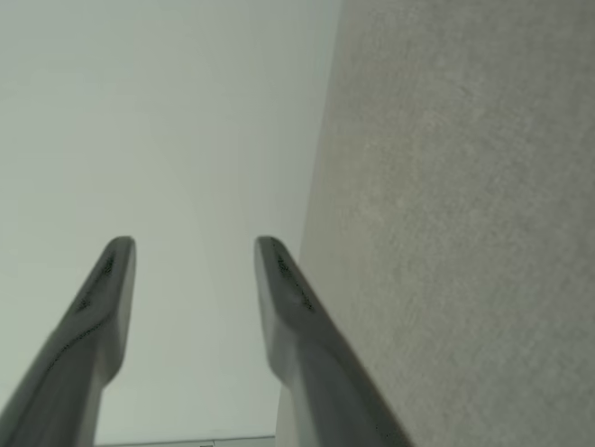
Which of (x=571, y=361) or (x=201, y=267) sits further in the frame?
(x=201, y=267)

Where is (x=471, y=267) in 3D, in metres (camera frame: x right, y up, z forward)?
(0.073, -0.019, 0.211)

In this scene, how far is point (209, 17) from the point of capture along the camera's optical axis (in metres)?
0.54

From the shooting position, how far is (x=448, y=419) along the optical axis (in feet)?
0.75

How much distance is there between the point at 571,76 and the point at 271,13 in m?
0.47

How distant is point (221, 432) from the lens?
1.09 metres

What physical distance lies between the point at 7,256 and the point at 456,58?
0.73 m

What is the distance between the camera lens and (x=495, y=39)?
19.3 cm

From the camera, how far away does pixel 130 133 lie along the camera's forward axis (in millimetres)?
602

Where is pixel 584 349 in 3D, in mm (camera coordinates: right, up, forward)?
(89, -40, 160)

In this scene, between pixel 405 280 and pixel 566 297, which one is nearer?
pixel 566 297

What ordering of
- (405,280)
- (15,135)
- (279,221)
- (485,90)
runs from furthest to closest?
1. (279,221)
2. (15,135)
3. (405,280)
4. (485,90)

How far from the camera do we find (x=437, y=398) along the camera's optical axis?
238 millimetres

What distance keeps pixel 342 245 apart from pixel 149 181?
40.3cm

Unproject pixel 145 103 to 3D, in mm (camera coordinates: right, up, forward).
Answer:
(-208, 168, 584)

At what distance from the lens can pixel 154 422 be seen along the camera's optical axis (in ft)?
3.32

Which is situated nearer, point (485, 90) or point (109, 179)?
point (485, 90)

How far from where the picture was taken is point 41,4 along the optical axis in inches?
19.00

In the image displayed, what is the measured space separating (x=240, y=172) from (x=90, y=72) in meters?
0.26

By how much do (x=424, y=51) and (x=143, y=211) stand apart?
541mm

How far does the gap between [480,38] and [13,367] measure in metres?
0.99

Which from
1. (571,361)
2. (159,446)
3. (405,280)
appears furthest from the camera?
(159,446)

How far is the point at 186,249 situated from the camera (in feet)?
2.43
